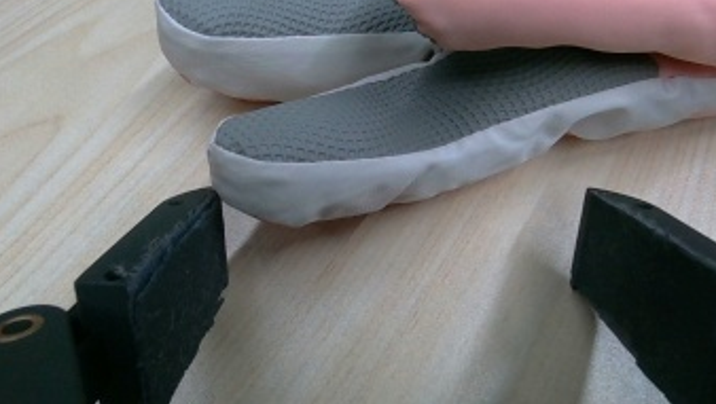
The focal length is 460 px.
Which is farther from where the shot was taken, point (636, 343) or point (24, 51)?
point (24, 51)

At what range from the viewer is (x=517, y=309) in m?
0.102

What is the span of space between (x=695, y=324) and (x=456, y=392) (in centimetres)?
4.6

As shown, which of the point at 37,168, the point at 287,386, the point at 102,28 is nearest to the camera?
the point at 287,386

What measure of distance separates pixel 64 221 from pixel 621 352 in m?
0.130

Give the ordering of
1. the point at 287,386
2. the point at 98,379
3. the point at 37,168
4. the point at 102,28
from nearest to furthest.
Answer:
the point at 98,379 → the point at 287,386 → the point at 37,168 → the point at 102,28

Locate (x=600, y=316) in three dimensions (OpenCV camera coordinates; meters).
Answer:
(0.048, 0.023, 0.092)

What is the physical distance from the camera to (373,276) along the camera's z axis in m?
0.105

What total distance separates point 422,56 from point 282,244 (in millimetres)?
53

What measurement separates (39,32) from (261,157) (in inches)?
4.33

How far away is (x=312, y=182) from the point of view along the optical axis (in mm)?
91

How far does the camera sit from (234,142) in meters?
0.080

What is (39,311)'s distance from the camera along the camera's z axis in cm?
6.2

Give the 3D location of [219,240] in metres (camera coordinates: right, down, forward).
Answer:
(-0.026, 0.007, 0.086)

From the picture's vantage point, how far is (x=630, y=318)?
7.6 centimetres

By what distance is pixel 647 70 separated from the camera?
0.105 m

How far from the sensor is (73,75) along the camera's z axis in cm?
13.1

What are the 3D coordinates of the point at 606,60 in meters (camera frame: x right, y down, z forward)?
(0.058, -0.033, 0.106)

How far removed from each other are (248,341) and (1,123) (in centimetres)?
9.3

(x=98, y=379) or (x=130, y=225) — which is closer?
(x=98, y=379)

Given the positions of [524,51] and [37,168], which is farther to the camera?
[37,168]

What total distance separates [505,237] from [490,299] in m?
0.016

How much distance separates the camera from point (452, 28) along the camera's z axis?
0.255 ft
